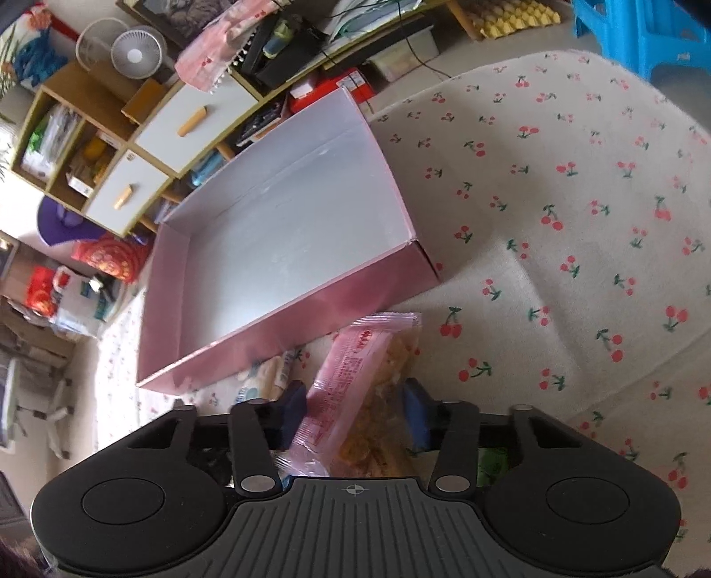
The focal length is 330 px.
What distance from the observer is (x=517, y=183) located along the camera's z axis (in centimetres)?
17.9

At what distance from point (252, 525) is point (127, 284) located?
165.3 centimetres

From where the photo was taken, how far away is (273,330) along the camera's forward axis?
187mm

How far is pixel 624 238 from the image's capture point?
5.27 inches

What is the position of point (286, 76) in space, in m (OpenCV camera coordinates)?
(-0.185, -0.610, 0.712)

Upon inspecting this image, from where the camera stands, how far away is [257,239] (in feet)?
0.93

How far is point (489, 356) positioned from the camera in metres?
0.16

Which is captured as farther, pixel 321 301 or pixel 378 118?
pixel 378 118

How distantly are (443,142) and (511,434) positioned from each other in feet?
0.69

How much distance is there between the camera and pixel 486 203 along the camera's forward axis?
18.5 centimetres

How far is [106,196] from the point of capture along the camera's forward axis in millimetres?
854

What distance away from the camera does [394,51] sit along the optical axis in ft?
2.34

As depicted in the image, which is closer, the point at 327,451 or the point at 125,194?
the point at 327,451

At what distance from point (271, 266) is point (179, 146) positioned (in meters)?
0.85

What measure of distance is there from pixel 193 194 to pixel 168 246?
0.208ft

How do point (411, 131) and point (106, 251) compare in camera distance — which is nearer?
point (411, 131)

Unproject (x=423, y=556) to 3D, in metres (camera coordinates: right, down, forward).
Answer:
(0.010, 0.038, 0.039)

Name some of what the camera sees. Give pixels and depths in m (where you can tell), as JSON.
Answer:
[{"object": "pink box", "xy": [289, 329], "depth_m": 0.192}, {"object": "pink snack packet", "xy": [369, 351], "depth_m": 0.161}, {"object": "green packet", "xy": [493, 463]}]
